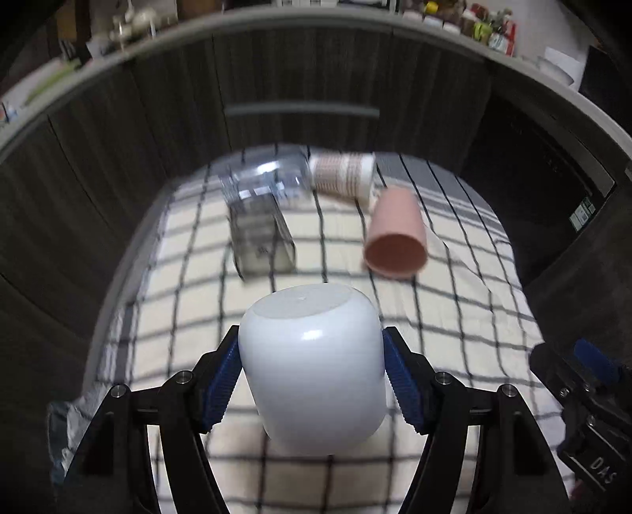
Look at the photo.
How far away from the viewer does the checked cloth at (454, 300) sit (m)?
The checked cloth at (454, 300) sits about 0.264m away.
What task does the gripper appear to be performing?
The gripper appears to be picking up or placing a white cup-like object among several other cups.
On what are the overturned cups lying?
On a checked cloth
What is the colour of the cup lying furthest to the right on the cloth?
Pink
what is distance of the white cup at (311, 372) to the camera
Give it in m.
Somewhere near 0.082m.
